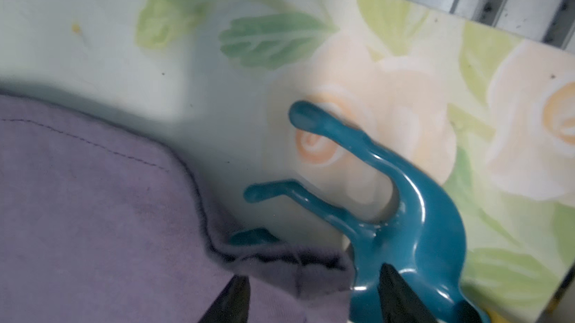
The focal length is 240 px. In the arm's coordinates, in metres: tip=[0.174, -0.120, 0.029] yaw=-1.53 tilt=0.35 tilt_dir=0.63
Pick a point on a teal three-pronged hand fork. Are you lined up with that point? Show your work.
Teal three-pronged hand fork: pixel (406, 221)
Going straight down, the gripper lands at: (317, 246)
Offset right in the picture ≈ 0.040 m
Offset up in the picture ≈ 0.017 m
Picture right, in the arm's axes = (cos(yaw), sin(yaw)) = (cos(-1.53), sin(-1.53)) = (0.041, -0.999)
Picture up, in the arm's axes = (-sin(yaw), cos(yaw)) = (0.999, 0.041)
Move = offset right × picture right + offset up × picture up = 0.040 × (0.041, -0.999) + 0.017 × (0.999, 0.041) = (0.019, -0.039) m
New position = tip + move = (0.174, -0.120) + (0.019, -0.039) = (0.193, -0.159) m
Length of the move = √(0.019² + (-0.039)²) = 0.043 m
Lined up (within 0.02 m)? 0.043 ≥ 0.02, so no
